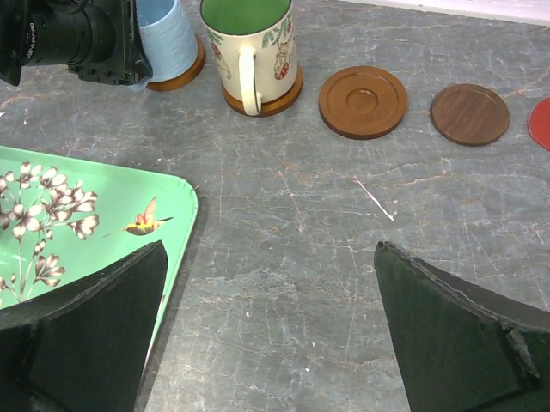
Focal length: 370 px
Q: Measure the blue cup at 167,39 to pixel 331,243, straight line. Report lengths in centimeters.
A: 32.2 cm
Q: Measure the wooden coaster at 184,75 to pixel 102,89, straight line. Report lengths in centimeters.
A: 12.8 cm
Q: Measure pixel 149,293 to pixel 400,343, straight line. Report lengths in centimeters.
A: 8.7 cm
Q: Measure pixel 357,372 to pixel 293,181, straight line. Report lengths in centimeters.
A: 21.5 cm
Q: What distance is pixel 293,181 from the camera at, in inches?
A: 17.4 in
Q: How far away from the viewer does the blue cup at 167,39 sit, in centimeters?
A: 46.2 cm
